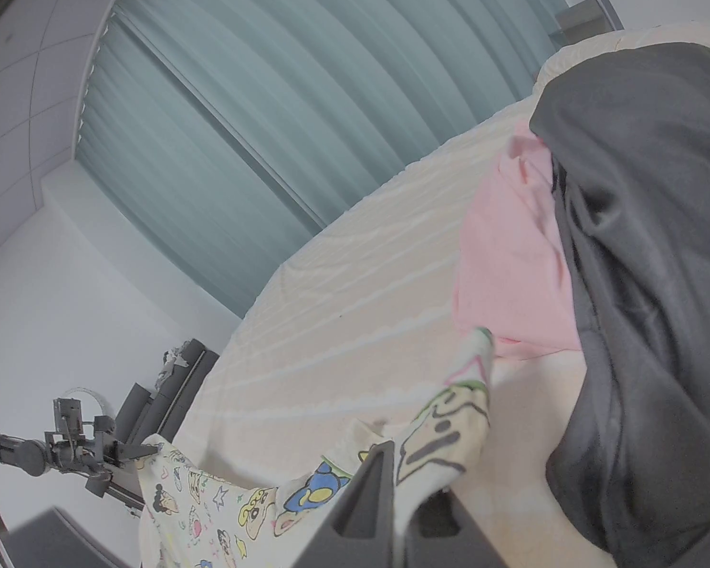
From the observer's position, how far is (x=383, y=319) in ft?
0.89

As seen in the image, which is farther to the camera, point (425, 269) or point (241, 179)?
point (241, 179)

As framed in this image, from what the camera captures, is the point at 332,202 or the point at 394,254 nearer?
the point at 394,254

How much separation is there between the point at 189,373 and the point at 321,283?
6.642 feet

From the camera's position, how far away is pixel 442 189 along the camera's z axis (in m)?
0.44

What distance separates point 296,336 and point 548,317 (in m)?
0.40

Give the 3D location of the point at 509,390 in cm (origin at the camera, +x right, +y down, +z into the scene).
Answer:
(8.9, 6.1, 11.6)

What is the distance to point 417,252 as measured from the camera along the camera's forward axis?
0.33 metres

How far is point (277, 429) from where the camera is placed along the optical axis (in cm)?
26.8

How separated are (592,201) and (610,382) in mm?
79

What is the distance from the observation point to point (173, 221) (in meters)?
1.69

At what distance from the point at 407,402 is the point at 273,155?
1.49 meters

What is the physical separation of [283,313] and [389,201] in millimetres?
412

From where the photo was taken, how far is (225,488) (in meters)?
0.15

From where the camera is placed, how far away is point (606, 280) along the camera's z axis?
0.07 meters

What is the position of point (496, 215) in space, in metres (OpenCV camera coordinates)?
(0.090, -0.046, 0.141)

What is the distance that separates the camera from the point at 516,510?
0.07 m

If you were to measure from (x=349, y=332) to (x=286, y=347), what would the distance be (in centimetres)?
18.6

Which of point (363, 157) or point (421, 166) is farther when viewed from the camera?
point (363, 157)

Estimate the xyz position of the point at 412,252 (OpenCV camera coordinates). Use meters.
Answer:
(0.080, -0.045, 0.339)

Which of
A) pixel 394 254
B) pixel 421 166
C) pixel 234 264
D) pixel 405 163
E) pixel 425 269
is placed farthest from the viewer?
pixel 234 264

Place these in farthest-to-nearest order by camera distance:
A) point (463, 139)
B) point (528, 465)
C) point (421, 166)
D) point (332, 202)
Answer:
point (332, 202), point (421, 166), point (463, 139), point (528, 465)

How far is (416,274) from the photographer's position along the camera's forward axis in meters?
0.29
